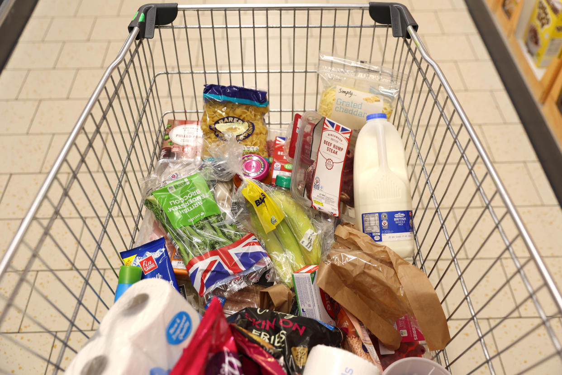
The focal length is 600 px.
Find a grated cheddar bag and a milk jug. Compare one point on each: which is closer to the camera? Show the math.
Grated cheddar bag: pixel (355, 90), depth ≈ 116.3 cm
Milk jug: pixel (383, 186), depth ≈ 104.2 cm
Compare the depths: 104.2 < 116.3
Closer: milk jug
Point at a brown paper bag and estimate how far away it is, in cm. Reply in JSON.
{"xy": [381, 289], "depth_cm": 94.1}
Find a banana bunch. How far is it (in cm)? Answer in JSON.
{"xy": [288, 237], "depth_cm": 107.5}
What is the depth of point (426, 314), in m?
0.895
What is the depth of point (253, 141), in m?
1.207
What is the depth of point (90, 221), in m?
1.482
